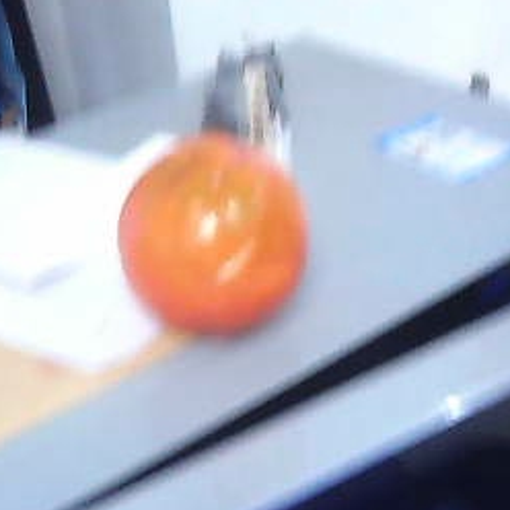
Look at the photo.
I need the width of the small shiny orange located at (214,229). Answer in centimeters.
about 7.5 centimeters
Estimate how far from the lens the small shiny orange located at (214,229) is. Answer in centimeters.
about 34.4 centimeters
